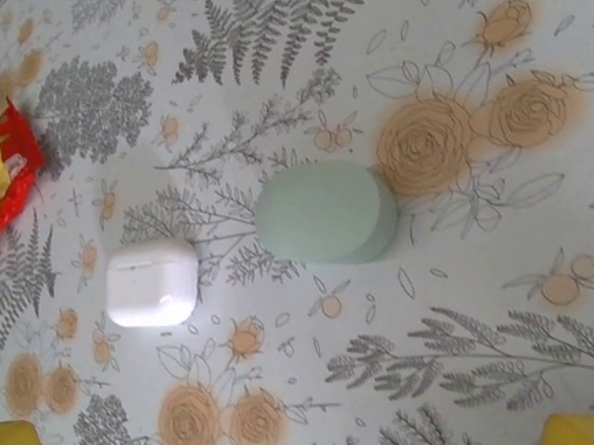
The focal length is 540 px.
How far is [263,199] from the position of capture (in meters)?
0.23

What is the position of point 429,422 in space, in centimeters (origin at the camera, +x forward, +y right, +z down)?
(19.9, 5.0, 7.5)

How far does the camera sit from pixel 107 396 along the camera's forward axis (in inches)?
11.59

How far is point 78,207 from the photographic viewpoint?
344 millimetres

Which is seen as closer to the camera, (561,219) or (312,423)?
(561,219)

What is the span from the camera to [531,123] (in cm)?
20.3

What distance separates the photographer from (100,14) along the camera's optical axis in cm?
37.5

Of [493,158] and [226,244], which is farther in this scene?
[226,244]

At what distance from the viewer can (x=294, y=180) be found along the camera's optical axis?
22.5 centimetres

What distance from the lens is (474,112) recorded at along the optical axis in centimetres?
21.5

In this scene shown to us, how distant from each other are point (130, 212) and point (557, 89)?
23.0 centimetres

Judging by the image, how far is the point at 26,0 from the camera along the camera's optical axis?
0.44 m

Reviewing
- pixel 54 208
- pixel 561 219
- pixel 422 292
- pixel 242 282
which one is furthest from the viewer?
pixel 54 208

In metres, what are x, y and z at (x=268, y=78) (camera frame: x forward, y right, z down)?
(0.277, -0.015, -0.074)

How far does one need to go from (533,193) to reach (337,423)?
4.67 inches

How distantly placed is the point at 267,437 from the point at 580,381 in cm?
13.0

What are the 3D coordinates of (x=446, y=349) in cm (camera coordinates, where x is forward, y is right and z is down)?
(20.2, 5.7, 4.8)

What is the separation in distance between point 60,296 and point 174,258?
12.0 cm

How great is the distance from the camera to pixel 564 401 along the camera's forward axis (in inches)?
6.99

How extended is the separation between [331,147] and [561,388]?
0.14m

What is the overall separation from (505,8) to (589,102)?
0.05 meters

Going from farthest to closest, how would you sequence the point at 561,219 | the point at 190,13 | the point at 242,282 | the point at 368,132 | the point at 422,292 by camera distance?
the point at 190,13 → the point at 242,282 → the point at 368,132 → the point at 422,292 → the point at 561,219
